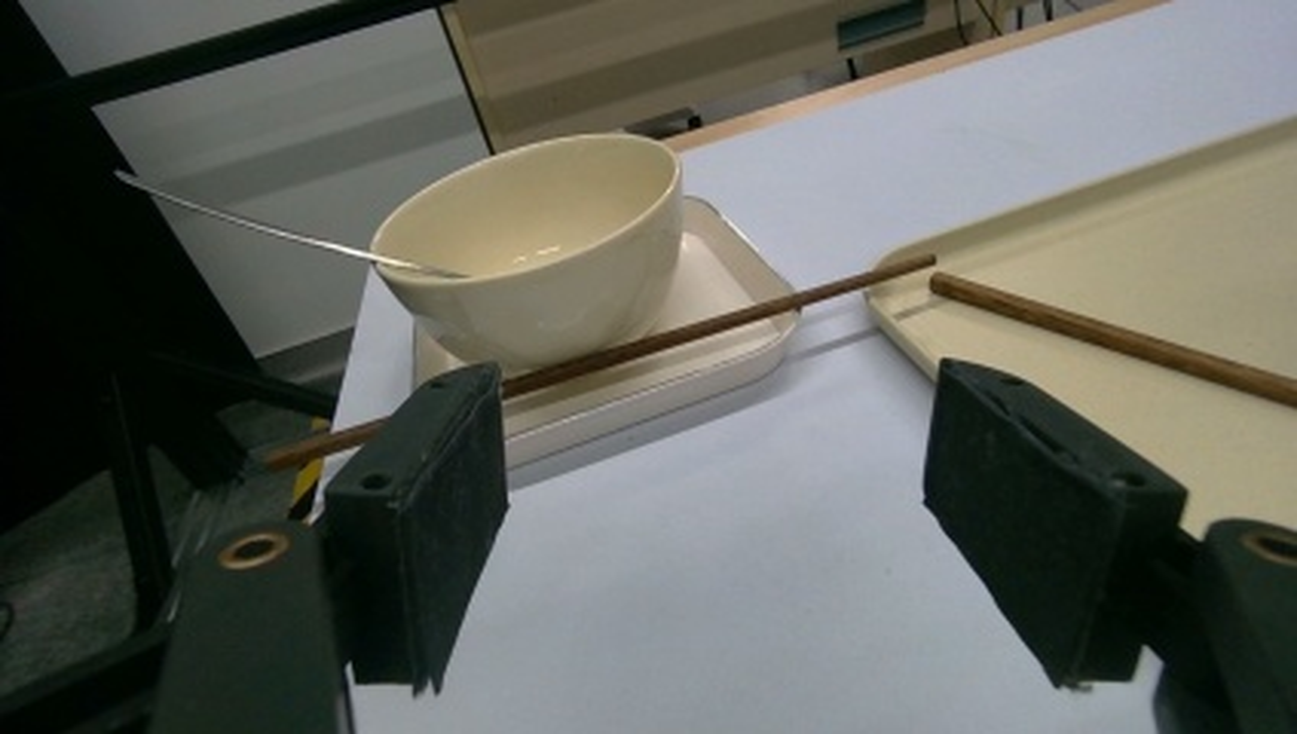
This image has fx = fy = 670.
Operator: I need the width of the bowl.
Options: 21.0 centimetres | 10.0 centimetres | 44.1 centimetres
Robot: 10.0 centimetres
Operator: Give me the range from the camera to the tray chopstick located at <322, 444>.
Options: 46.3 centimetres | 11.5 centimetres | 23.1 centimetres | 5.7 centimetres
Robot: 23.1 centimetres
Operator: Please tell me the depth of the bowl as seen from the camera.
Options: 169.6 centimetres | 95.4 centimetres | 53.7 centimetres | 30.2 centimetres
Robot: 30.2 centimetres
